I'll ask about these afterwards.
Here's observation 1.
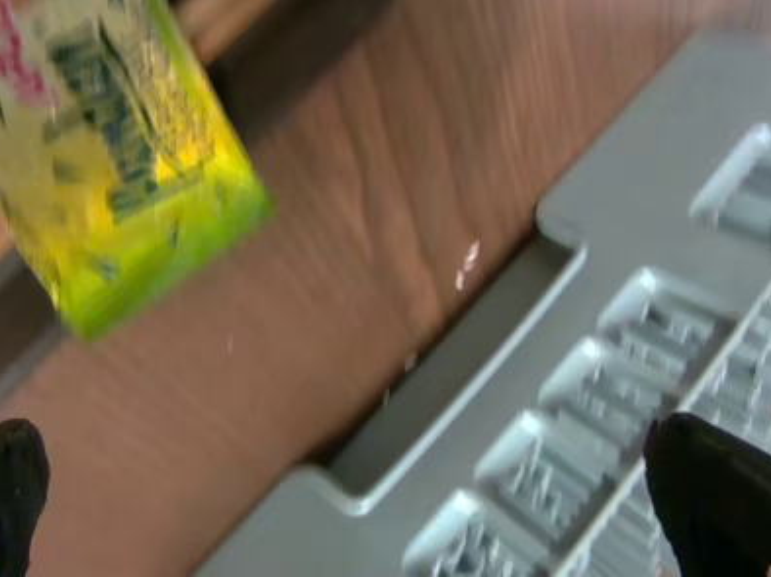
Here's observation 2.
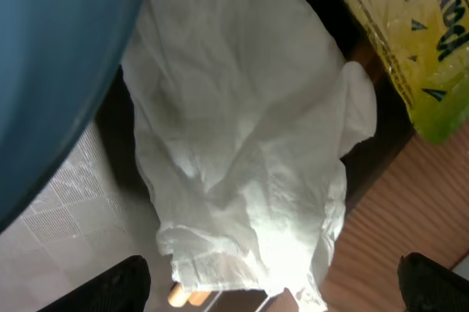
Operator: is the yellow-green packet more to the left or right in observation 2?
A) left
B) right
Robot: B)
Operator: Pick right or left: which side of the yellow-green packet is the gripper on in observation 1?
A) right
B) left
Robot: A)
